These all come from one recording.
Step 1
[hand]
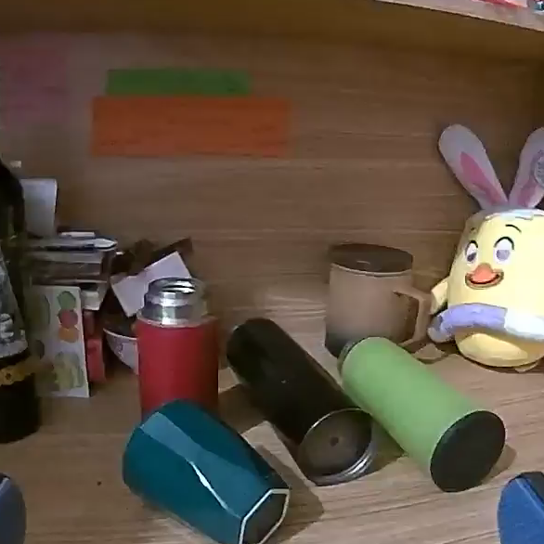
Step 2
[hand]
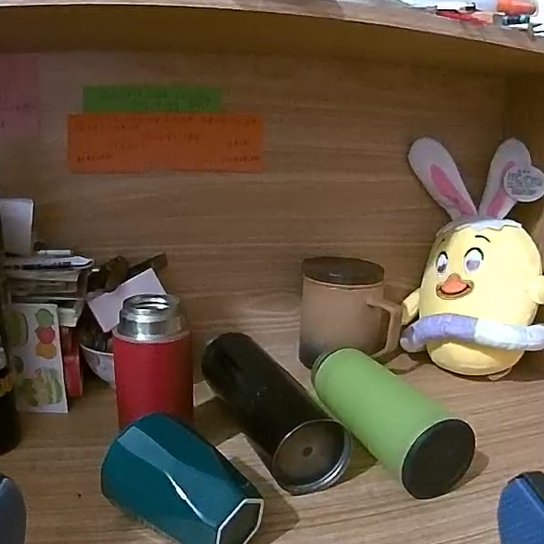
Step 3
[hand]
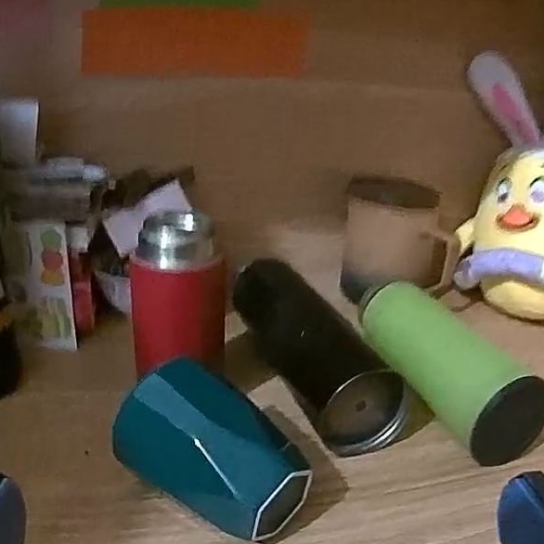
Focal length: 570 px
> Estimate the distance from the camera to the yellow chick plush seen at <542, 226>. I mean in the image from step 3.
Around 481 mm.
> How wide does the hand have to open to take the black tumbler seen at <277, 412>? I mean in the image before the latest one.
About 58 mm.
